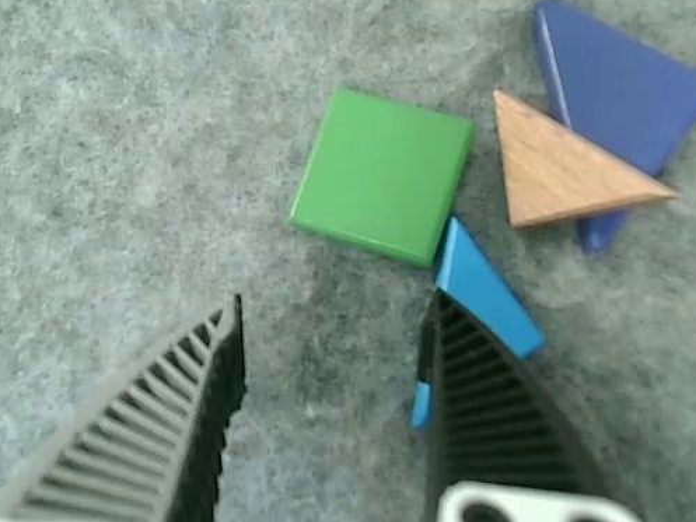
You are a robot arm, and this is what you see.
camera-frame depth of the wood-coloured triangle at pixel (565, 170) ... 0.129 m.
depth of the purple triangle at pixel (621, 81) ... 0.140 m.
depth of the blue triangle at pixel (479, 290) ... 0.130 m.
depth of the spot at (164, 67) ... 0.150 m.
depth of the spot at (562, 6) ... 0.143 m.
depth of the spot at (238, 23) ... 0.151 m.
